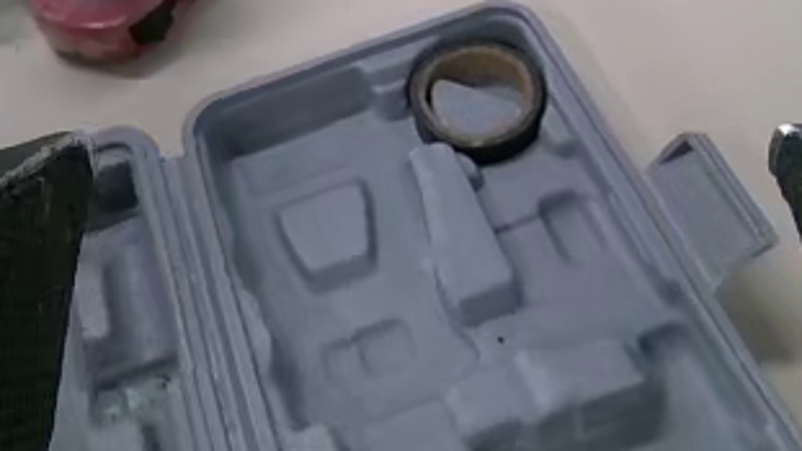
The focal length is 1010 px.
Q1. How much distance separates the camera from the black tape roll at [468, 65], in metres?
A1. Close to 0.333 metres.

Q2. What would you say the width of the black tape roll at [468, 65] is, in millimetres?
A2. I'd estimate 42 millimetres.

